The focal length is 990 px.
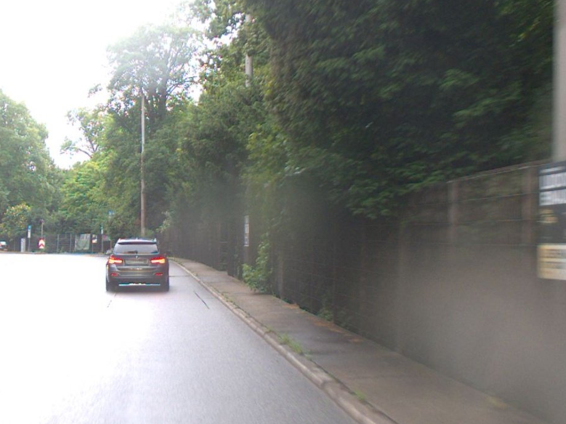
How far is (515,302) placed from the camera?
10.3 metres

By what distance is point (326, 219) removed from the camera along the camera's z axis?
709 inches

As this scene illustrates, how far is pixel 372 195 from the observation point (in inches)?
478

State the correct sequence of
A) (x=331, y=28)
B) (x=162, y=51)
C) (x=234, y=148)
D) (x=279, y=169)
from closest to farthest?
(x=331, y=28), (x=279, y=169), (x=234, y=148), (x=162, y=51)

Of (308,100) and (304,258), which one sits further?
(304,258)

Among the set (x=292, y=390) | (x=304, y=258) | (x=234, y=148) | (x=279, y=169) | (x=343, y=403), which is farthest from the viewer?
(x=234, y=148)

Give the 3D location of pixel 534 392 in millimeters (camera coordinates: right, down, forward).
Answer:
(2470, 1701, 10129)

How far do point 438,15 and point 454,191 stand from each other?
1.94m

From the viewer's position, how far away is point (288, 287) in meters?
21.6

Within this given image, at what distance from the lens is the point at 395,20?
36.2 feet

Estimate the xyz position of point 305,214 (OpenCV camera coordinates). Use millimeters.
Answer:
(357, 36, 16031)

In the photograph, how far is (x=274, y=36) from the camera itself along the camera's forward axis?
13.4m

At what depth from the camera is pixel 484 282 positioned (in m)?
10.3

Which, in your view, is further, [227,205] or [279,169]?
[227,205]

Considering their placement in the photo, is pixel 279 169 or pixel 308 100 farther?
pixel 279 169

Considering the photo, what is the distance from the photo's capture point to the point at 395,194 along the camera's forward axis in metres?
12.0

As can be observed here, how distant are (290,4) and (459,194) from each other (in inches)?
127

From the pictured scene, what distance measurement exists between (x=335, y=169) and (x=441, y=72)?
1.65 metres

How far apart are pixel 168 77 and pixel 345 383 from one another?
224 feet

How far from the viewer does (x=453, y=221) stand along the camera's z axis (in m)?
10.5

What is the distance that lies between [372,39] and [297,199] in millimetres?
4213

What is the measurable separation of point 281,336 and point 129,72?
62.4m

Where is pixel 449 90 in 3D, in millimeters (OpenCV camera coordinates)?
(1852, -1298, 11445)
